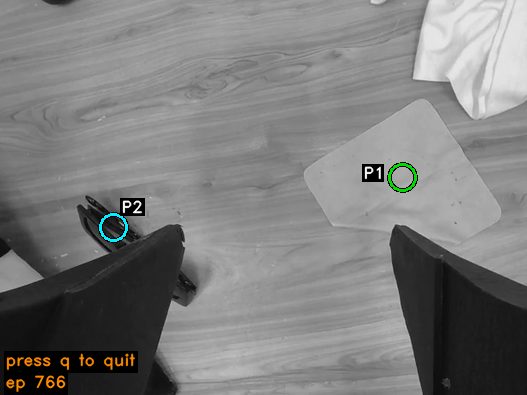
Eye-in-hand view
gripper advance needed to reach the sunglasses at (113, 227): 0.124m
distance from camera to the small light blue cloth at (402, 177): 0.347m
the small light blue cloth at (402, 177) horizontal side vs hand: Right
